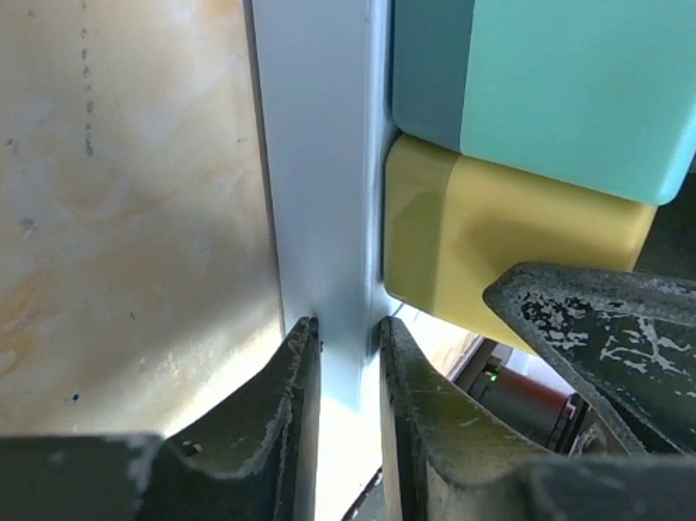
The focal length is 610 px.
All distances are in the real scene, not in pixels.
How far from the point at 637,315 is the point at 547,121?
3.3cm

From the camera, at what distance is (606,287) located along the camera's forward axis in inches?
3.70

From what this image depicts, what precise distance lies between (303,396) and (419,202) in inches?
1.66

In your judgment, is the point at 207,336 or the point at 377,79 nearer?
the point at 377,79

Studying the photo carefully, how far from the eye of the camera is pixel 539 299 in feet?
0.334

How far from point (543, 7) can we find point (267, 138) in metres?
0.060

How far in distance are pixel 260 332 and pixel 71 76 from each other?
8.5 centimetres

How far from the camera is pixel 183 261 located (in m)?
0.117

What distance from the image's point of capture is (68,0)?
7.7 centimetres

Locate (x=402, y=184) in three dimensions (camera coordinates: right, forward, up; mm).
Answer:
(10, 111, 14)

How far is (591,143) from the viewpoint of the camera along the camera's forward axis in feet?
0.280

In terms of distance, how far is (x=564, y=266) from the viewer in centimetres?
10.0

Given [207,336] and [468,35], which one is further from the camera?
[207,336]

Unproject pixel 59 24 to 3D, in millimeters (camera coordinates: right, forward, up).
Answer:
(-37, 77, 30)

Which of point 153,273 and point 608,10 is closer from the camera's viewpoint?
point 608,10

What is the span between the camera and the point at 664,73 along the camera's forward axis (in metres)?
0.075

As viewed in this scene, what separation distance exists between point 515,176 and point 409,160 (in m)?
0.019

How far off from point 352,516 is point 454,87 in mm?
264

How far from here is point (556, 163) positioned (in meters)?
0.090

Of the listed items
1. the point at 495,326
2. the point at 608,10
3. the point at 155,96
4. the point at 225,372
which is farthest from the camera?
the point at 225,372

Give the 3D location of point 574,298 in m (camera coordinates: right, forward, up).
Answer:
(0.036, 0.097, -0.006)

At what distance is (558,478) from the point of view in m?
0.037

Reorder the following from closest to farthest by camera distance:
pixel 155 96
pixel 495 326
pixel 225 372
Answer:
pixel 155 96, pixel 495 326, pixel 225 372
